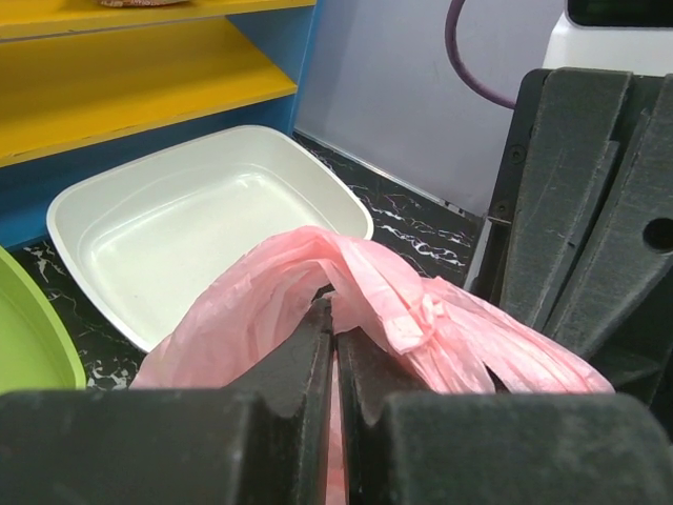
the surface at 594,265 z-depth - 10.6 cm
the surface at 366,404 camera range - 6.8 cm
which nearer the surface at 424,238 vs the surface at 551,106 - the surface at 551,106
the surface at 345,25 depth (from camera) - 73.8 cm
